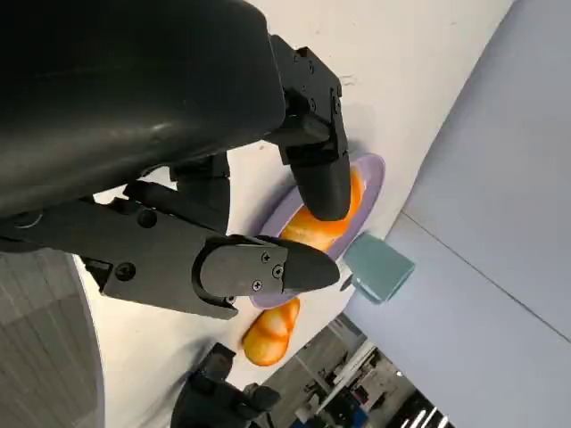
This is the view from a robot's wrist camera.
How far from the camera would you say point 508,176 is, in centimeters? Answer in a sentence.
The distance from the camera to point 508,176 is 51.2 cm.
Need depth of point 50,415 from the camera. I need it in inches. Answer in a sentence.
In this image, the depth of point 50,415 is roughly 54.7 in.
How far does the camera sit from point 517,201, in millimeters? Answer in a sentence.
From the viewpoint of this photo, point 517,201 is 517 mm away.
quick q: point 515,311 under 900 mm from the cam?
Yes
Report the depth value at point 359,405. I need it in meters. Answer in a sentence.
Measured from the camera, point 359,405 is 5.047 m away.
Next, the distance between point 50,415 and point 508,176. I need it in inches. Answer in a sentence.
In the real scene, point 50,415 and point 508,176 are separated by 69.9 in, point to point.
